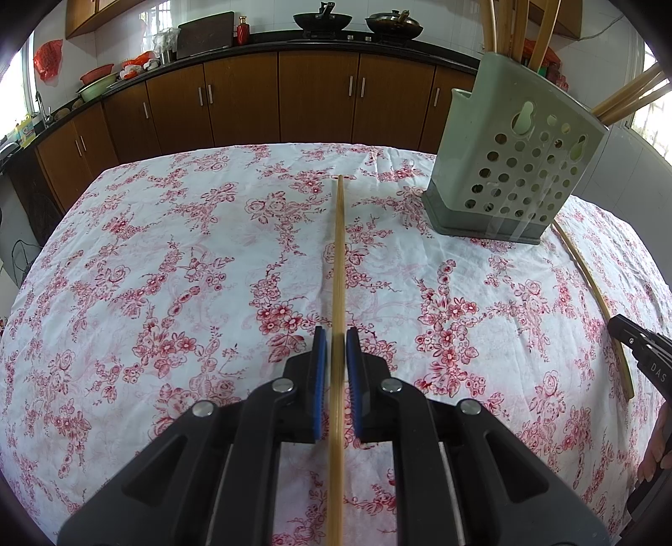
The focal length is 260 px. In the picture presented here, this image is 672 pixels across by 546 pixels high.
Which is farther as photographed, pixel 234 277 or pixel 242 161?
pixel 242 161

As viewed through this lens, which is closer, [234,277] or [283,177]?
[234,277]

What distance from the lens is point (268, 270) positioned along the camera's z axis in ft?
0.51

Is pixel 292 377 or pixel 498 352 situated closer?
pixel 292 377

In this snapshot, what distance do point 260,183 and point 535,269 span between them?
25.6cm

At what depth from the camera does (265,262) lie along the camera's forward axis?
0.523 feet

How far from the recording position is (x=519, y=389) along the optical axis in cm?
11.2

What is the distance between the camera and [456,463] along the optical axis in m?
0.05

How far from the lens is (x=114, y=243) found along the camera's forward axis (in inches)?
6.39

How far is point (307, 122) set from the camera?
1.14 m

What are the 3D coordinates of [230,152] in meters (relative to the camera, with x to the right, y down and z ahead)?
(-0.121, -0.141, 0.259)

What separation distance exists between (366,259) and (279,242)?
0.06 metres

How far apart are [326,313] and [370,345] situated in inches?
1.17

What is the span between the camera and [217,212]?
0.619ft

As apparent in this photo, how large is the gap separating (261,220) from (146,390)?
0.14 m

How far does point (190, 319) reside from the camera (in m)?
0.13

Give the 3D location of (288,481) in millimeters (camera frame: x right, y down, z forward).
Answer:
(-20, 90, 84)
